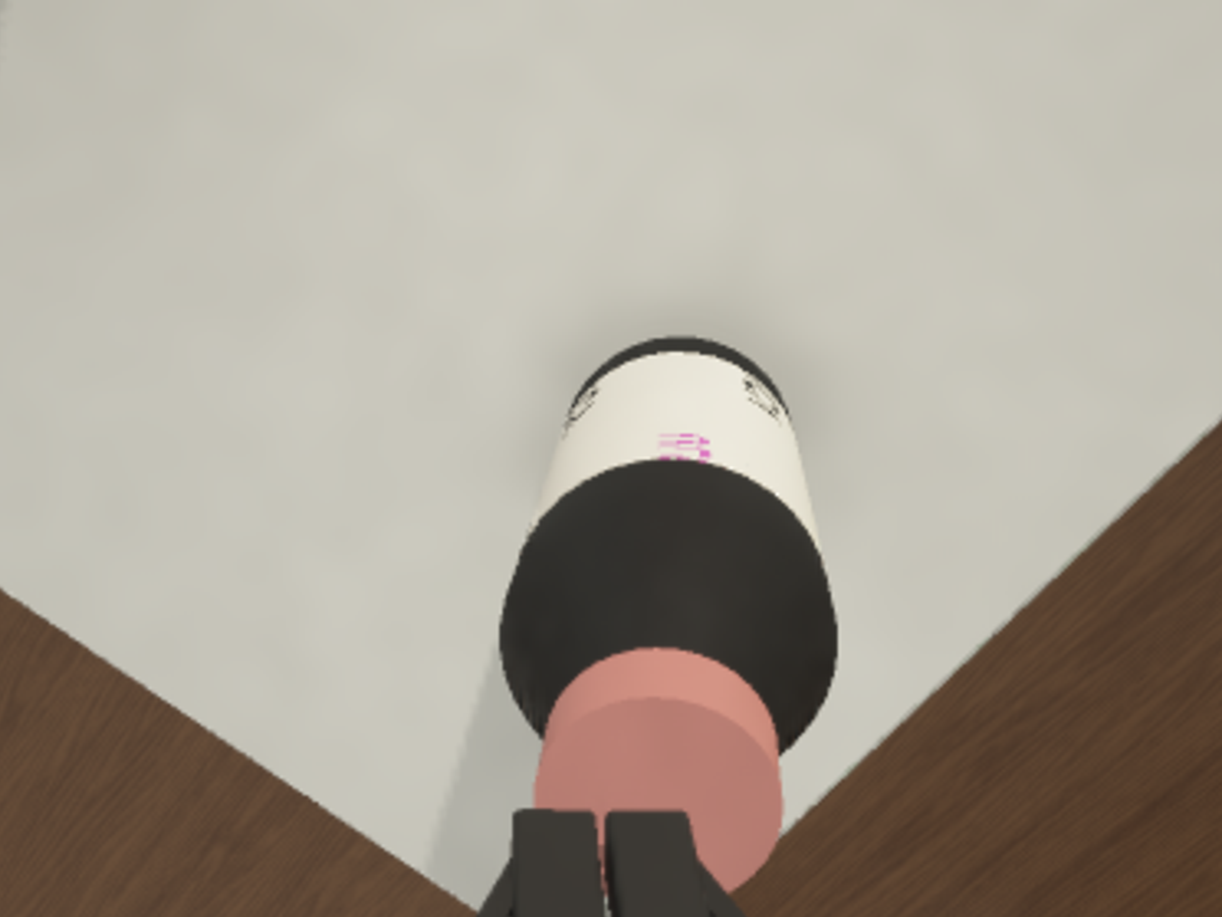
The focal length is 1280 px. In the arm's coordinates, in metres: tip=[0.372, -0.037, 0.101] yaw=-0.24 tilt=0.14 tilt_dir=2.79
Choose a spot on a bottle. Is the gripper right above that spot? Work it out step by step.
Bottle: pixel (671, 603)
Spot straight below the gripper: (612, 729)
Gap right in the picture: about 0.007 m
Gap up in the picture: about 0.007 m
Picture right, in the arm's axes = (cos(yaw), sin(yaw)) = (cos(-0.24), sin(-0.24)) = (0.971, -0.238)
Picture up, in the arm's axes = (-sin(yaw), cos(yaw)) = (0.238, 0.971)
Move = gap right * picture right + gap up * picture up = 0.007 * (0.971, -0.238) + 0.007 * (0.238, 0.971) = (0.008, 0.005) m
Target = tip + move = (0.372, -0.037) + (0.008, 0.005) = (0.380, -0.032) m
Length of the move = sqrt(0.008^2 + 0.005^2) = 0.009 m
Lined up (within 0.02 m)? 0.009 < 0.02, so yes
